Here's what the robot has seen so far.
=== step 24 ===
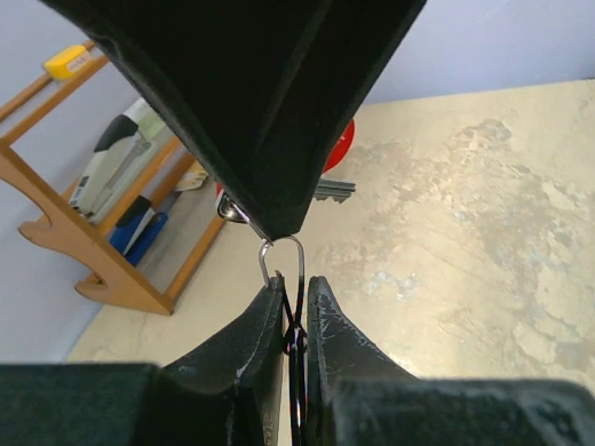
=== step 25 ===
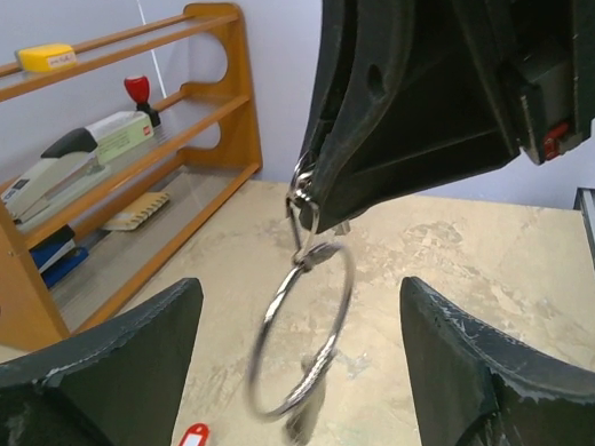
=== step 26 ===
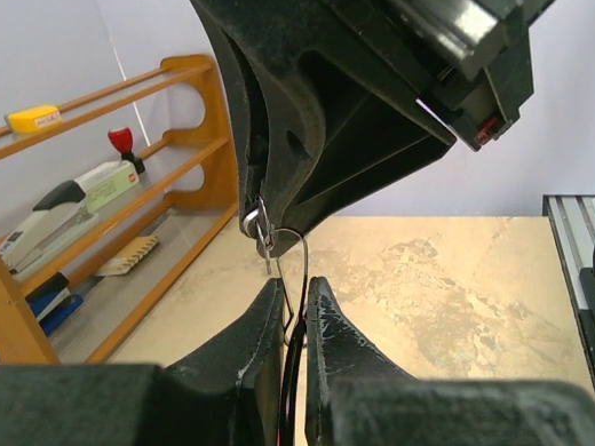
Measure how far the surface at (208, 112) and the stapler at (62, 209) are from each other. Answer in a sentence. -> As the crow flies, the surface at (208, 112) to the stapler at (62, 209) is 35.5 cm.
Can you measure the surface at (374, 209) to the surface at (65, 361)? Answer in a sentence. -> The direct distance between the surface at (374, 209) and the surface at (65, 361) works out to 54.4 cm.
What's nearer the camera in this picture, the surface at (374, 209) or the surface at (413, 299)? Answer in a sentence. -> Of the surface at (374, 209) and the surface at (413, 299), the shallower in depth is the surface at (413, 299).
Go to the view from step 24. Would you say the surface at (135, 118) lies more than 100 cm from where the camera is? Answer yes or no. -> No
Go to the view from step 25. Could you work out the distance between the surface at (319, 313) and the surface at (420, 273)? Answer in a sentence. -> Taking depth into account, the surface at (319, 313) and the surface at (420, 273) are 14.2 cm apart.
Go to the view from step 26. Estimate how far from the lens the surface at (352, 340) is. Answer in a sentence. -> The camera is separated from the surface at (352, 340) by 9.2 cm.
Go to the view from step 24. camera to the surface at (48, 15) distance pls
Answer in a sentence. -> The surface at (48, 15) has a depth from the camera of 64.6 cm.
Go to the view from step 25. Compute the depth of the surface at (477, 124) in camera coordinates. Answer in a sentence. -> The distance from the camera to the surface at (477, 124) is 12.9 cm.
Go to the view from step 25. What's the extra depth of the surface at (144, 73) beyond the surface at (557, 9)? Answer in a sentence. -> With the surface at (557, 9) set to zero depth, the surface at (144, 73) sits at 72.7 cm.
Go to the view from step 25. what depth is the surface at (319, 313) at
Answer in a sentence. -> The distance between the camera and the surface at (319, 313) comes out to 53.3 cm.
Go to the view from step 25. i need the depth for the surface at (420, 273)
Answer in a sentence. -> The range from the camera to the surface at (420, 273) is 56.6 cm.
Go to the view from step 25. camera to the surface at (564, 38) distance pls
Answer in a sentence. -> The surface at (564, 38) lies at roughly 9.2 cm from the camera.
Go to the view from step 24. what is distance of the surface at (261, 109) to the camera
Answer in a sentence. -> Along the camera's viewing axis, the surface at (261, 109) is 9.7 cm out.
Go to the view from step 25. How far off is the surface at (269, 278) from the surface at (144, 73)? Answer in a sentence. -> As the crow flies, the surface at (144, 73) to the surface at (269, 278) is 47.6 cm.
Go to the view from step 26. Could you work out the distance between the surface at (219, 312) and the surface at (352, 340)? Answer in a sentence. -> The vector from the surface at (219, 312) to the surface at (352, 340) has a length of 56.2 cm.
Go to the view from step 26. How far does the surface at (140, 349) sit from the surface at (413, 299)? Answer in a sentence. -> In the real scene, the surface at (413, 299) and the surface at (140, 349) are separated by 36.5 cm, point to point.
